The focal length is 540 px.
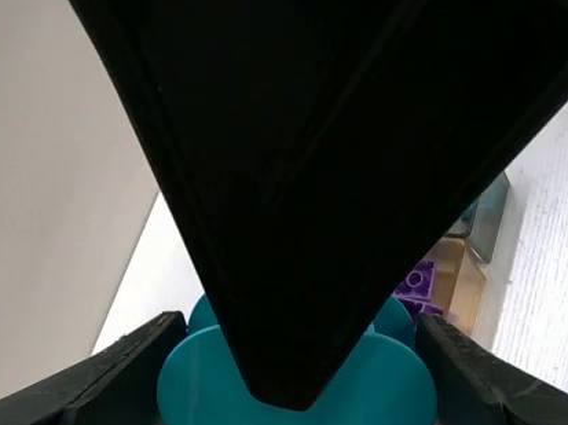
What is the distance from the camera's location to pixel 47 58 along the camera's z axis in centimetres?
58.8

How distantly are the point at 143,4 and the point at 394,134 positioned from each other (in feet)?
0.12

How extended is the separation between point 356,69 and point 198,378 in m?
0.08

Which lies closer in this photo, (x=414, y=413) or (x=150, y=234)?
(x=414, y=413)

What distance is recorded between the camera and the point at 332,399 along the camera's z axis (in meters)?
0.12

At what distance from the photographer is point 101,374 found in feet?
0.33

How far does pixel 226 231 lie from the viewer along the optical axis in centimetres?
8.0

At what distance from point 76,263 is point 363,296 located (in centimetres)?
59.2

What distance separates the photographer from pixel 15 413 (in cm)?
8.1

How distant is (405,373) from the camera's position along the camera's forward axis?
0.370 feet

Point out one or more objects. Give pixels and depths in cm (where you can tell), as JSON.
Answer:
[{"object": "teal lego", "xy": [289, 410]}, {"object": "amber bin", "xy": [465, 289], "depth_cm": 38.2}]

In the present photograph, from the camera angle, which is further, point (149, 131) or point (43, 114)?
point (43, 114)

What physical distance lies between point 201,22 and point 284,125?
0.054 feet

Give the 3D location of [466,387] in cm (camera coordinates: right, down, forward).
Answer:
(3.3, 3.2, 9.3)

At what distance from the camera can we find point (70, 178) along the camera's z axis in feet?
2.01

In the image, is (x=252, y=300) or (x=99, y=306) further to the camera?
(x=99, y=306)

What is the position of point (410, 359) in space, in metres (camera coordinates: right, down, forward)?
(0.027, 0.032, 0.112)

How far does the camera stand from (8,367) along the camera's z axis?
572 mm
